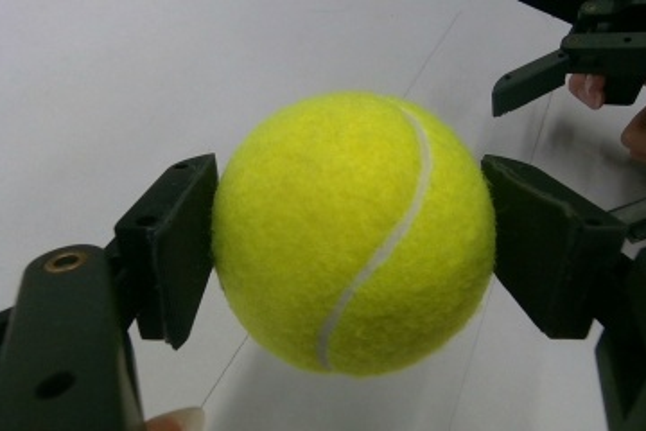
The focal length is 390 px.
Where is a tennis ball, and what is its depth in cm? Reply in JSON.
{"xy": [352, 218], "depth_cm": 7.5}
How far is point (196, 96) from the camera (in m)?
0.227
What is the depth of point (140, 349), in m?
0.154
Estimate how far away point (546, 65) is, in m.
0.204
